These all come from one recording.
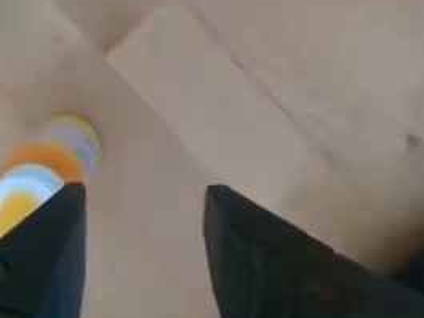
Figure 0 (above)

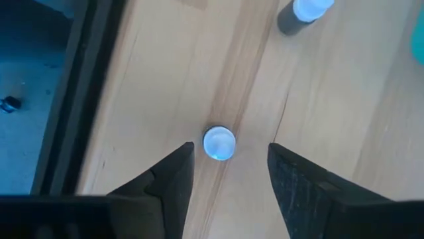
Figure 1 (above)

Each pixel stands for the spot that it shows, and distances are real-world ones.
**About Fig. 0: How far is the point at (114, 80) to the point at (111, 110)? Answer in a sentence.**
A straight line from the point at (114, 80) to the point at (111, 110) would be 1.5 cm long.

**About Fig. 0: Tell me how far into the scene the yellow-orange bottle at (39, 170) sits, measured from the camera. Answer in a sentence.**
The scene depth at the yellow-orange bottle at (39, 170) is 16.9 cm.

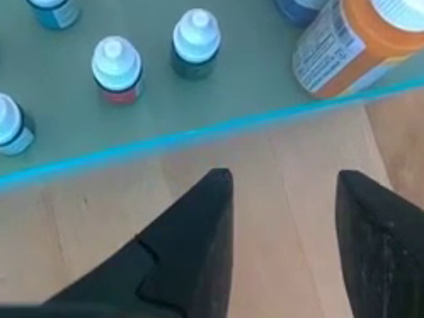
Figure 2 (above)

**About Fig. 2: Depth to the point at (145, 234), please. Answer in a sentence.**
The estimated depth of the point at (145, 234) from the camera is 7.6 cm.

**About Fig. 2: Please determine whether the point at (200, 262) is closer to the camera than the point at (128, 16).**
Yes.

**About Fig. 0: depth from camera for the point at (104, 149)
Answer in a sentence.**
From the lens, the point at (104, 149) is about 25.7 cm away.

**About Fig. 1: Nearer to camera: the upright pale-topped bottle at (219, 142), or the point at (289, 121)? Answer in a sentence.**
Of the upright pale-topped bottle at (219, 142) and the point at (289, 121), the shallower in depth is the upright pale-topped bottle at (219, 142).

